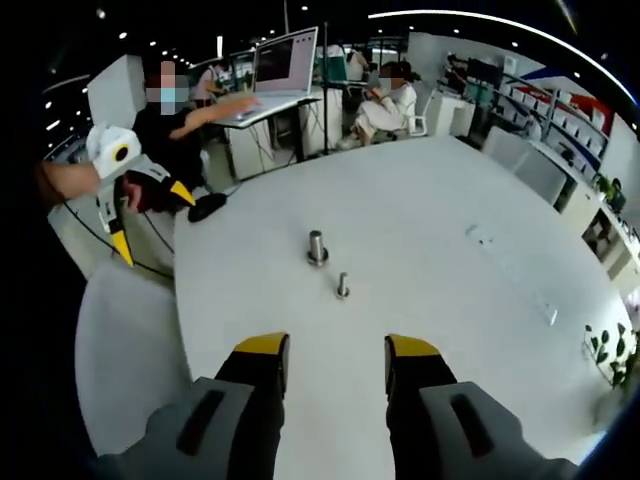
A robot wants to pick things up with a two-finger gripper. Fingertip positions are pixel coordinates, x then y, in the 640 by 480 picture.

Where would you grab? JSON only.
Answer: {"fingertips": [[298, 246], [335, 249]]}

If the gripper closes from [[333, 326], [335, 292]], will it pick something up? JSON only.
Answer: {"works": false, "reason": "misses"}

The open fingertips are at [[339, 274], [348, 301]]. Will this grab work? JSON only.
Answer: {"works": true}

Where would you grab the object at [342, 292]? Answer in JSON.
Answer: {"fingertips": [[331, 274], [356, 301]]}

